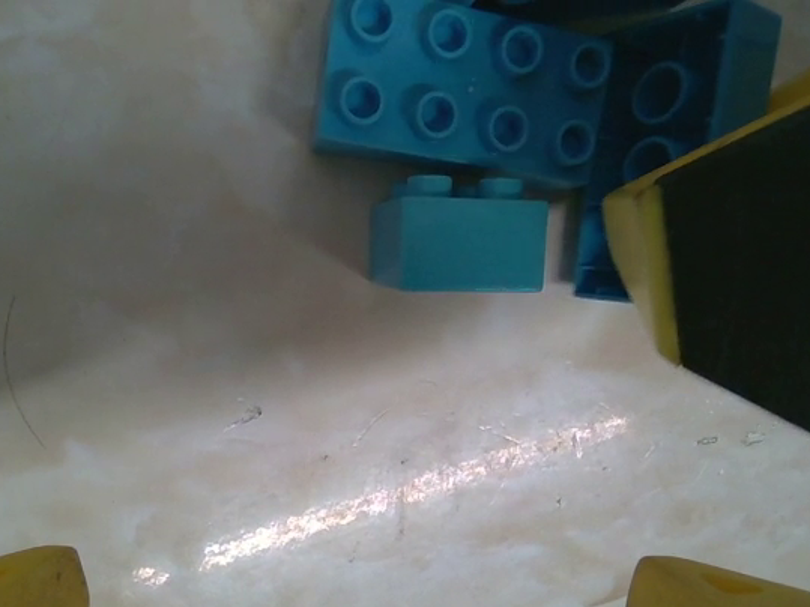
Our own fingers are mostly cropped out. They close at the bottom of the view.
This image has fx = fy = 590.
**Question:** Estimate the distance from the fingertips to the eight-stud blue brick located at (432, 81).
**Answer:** 4.0 inches

